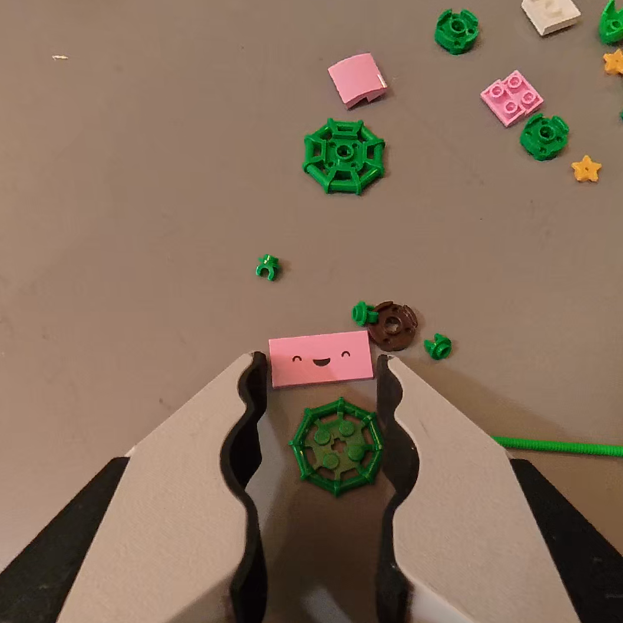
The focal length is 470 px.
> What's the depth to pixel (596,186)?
18 cm.
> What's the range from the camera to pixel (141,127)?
19 cm.
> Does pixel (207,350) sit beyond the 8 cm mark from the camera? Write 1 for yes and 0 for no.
1
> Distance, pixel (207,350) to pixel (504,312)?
10 cm.
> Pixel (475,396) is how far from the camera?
15 cm.
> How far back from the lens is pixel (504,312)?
16 cm.
